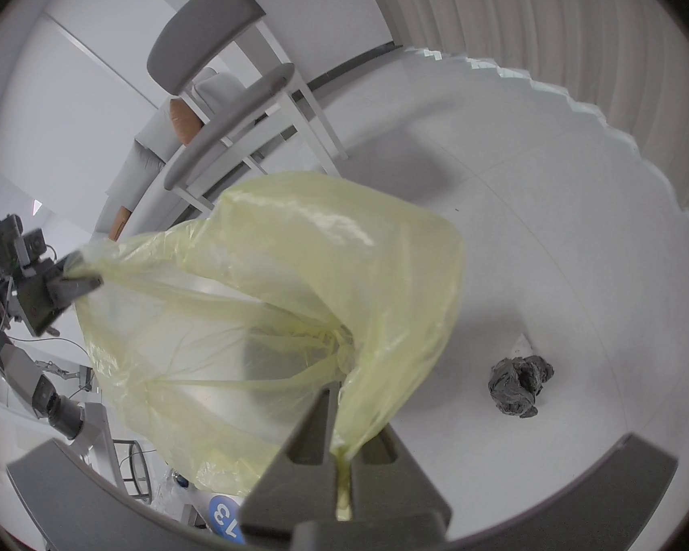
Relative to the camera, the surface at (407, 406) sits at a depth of 38.9 centimeters.
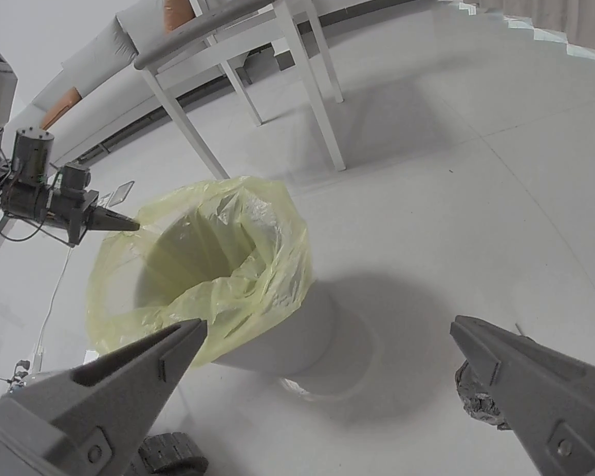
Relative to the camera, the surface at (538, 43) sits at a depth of 63.6 centimeters.
